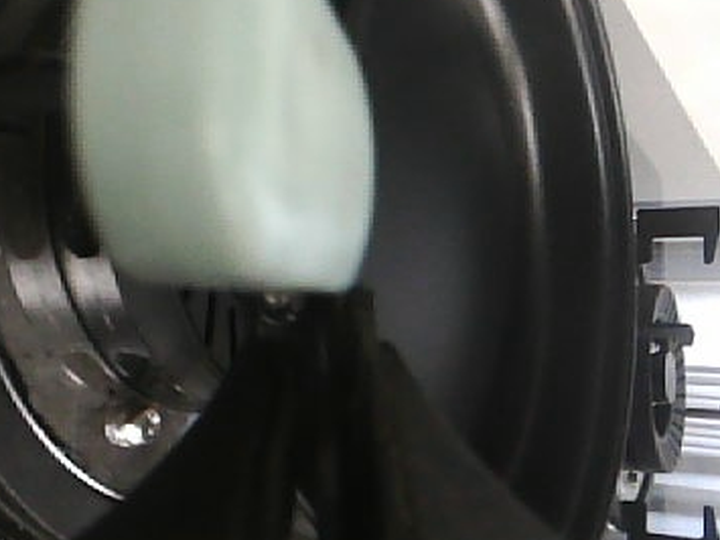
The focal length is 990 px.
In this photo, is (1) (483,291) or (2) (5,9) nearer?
(2) (5,9)

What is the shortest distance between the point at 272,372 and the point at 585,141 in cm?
20.1

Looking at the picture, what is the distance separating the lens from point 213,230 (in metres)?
0.07

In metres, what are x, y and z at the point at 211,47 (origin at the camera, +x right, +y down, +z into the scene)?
(-0.010, -0.015, 0.065)

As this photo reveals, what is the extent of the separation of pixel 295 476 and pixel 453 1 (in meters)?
0.18

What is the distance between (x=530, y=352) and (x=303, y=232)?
0.20 meters

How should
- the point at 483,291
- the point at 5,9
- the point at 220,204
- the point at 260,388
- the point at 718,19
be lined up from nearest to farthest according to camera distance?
the point at 220,204 < the point at 260,388 < the point at 5,9 < the point at 483,291 < the point at 718,19

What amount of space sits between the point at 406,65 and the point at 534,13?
0.05m

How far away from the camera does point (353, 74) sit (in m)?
0.12

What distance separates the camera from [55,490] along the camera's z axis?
202 millimetres

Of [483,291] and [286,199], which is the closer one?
[286,199]

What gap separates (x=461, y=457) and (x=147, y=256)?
0.122 feet

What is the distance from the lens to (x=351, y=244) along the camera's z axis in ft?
0.38

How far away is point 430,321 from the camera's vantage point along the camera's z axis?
0.821 feet

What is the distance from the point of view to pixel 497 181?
0.28m

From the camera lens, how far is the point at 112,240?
6.9cm

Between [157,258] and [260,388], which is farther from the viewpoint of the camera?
[260,388]

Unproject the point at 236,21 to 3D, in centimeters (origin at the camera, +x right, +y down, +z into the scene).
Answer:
(-0.9, -1.7, 6.8)

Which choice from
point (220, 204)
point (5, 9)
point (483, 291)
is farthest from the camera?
point (483, 291)

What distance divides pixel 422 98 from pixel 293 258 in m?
0.17

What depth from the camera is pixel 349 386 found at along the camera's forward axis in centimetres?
10.6

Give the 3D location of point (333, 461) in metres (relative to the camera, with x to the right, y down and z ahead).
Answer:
(-0.003, 0.020, 0.105)

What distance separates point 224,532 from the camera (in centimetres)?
7.7
